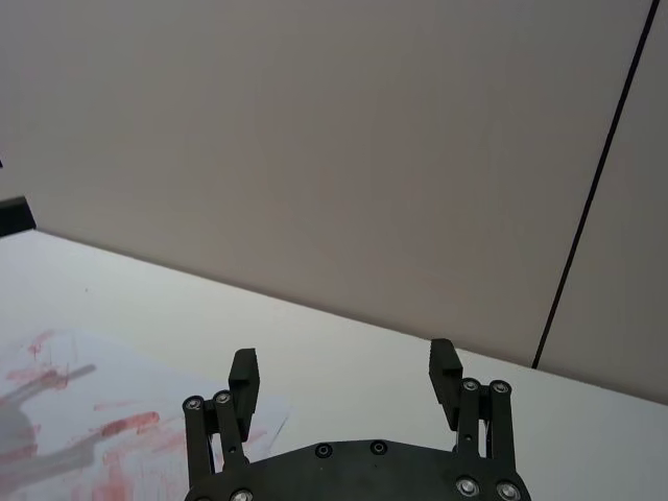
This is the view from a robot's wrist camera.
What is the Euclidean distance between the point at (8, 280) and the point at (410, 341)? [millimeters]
479 millimeters

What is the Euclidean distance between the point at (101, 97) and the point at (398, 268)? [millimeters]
395 millimeters

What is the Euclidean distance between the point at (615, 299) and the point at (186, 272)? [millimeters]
479 millimeters

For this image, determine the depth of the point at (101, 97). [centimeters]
47.4 centimeters

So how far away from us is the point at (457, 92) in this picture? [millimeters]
339 millimeters

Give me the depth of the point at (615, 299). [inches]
14.7 inches

